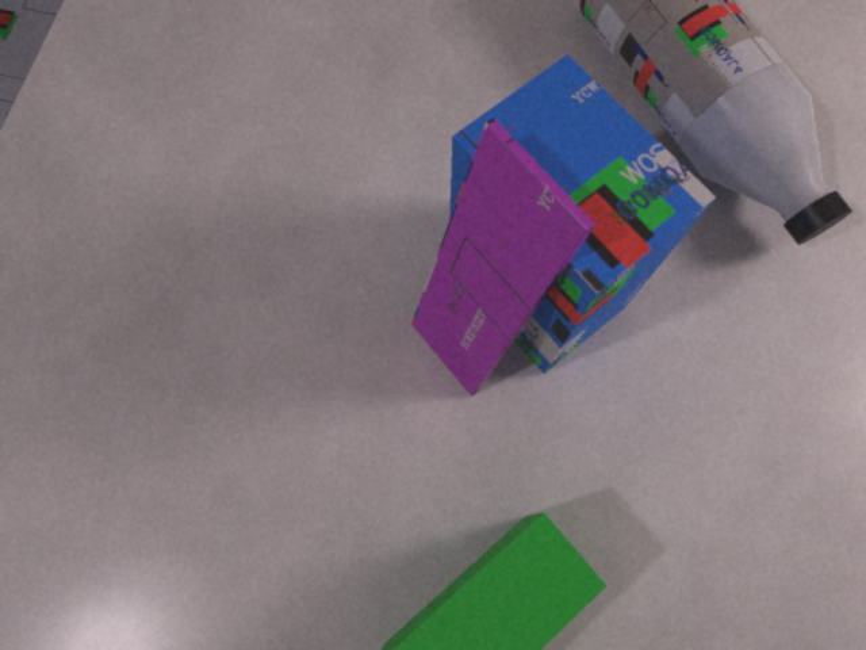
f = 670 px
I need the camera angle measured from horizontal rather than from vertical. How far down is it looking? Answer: 73 degrees
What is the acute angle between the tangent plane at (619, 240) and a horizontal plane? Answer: 0 degrees
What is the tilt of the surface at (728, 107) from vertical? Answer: 51 degrees
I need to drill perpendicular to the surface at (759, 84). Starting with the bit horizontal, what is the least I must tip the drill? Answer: 83 degrees
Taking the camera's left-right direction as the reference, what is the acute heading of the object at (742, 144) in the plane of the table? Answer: 62 degrees
